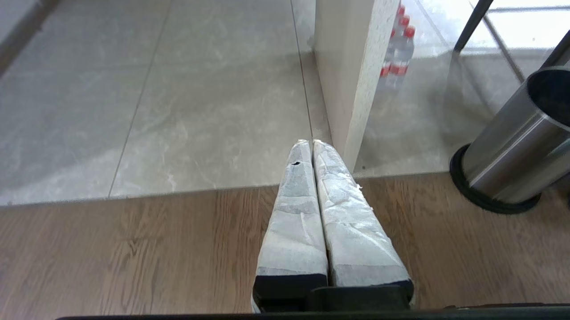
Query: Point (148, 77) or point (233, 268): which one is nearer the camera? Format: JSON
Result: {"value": "point (233, 268)"}
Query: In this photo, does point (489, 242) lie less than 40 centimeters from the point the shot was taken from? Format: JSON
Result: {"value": false}
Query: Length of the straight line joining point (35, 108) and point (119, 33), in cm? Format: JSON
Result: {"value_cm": 50.7}
